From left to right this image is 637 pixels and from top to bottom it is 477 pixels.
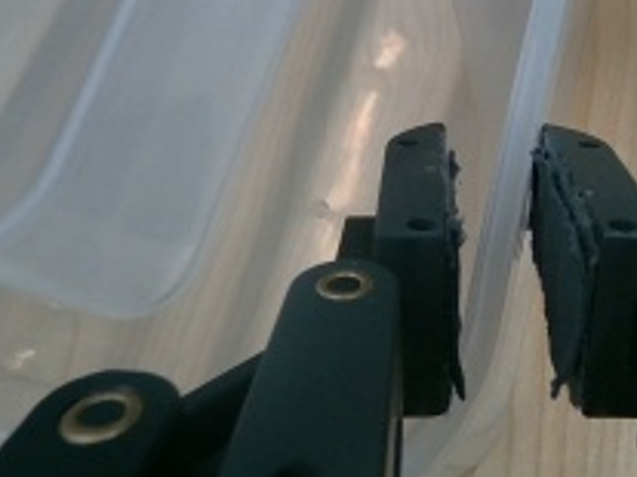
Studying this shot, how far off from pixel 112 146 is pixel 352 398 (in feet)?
0.66

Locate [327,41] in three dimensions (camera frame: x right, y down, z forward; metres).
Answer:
(0.004, -0.070, 0.237)

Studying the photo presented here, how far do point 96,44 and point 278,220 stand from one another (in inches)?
4.22

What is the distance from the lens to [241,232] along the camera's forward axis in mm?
222

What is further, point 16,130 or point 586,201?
point 16,130

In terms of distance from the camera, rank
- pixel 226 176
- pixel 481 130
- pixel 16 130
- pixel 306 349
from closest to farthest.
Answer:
1. pixel 306 349
2. pixel 481 130
3. pixel 226 176
4. pixel 16 130

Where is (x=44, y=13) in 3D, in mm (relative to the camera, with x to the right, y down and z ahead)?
(-104, -88, 277)

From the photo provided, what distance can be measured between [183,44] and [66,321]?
103 mm

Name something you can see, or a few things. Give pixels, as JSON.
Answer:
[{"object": "thin clear wall", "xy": [546, 23]}]

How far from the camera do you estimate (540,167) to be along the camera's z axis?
0.10 metres

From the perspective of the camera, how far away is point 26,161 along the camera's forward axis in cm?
25.6

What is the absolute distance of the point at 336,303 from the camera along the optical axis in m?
0.08

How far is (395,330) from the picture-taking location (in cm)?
7.1

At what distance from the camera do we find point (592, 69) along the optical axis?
200 mm

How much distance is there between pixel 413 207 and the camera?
0.09 m

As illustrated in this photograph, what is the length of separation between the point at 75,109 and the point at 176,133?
0.134ft

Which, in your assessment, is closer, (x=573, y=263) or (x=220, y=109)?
(x=573, y=263)

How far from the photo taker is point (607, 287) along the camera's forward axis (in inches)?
3.02
